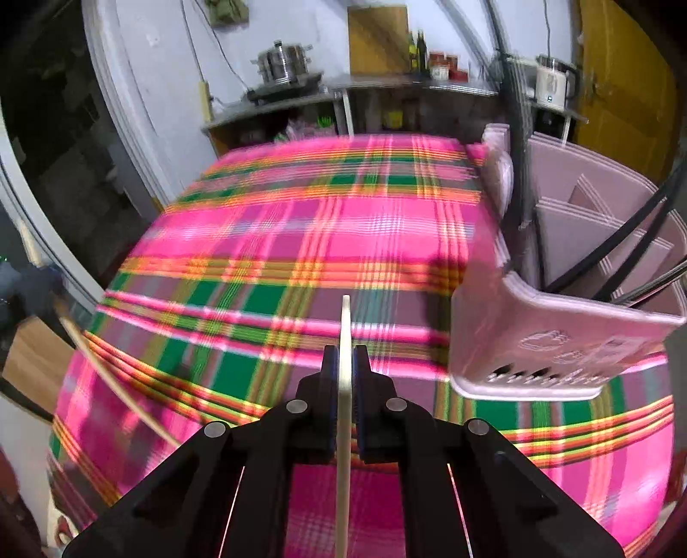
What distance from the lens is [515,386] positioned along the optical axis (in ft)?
0.461

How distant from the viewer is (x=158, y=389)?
191 millimetres

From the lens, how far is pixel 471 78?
903 millimetres

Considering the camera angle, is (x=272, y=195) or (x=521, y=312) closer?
(x=521, y=312)

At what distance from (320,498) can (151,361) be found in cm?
20.6

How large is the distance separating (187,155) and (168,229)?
1.001 m

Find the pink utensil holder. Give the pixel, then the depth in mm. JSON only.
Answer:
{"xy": [537, 335], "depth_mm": 92}

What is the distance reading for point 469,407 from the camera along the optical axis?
0.495ft

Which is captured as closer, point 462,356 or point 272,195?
point 462,356

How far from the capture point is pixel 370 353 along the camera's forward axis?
0.617ft

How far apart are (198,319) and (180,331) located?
24 millimetres

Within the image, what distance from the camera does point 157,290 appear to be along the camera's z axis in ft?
0.883

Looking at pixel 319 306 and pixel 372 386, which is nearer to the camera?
pixel 372 386

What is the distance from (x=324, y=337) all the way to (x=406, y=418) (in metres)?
0.135

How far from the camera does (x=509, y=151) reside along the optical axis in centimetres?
7.8

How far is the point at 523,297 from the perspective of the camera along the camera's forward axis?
7.8cm

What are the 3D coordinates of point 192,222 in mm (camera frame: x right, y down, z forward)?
(-228, -101, 348)

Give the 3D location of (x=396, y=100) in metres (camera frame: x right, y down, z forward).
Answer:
(0.283, -0.981, 1.105)
